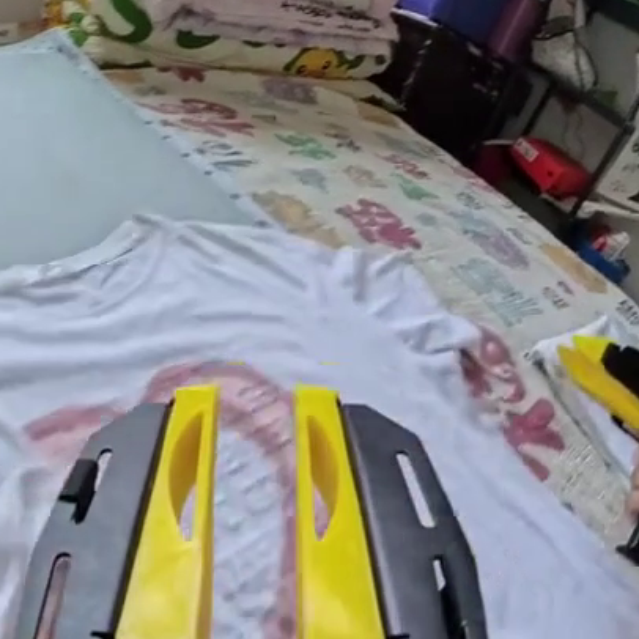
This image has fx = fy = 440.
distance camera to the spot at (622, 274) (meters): 2.88
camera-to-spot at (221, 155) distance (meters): 1.12
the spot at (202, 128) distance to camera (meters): 1.23
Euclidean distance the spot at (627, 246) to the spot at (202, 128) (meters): 3.23
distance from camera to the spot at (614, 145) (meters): 2.48
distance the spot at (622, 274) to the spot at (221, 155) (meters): 3.03
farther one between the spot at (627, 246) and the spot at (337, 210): spot at (627, 246)
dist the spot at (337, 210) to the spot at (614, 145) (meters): 2.49
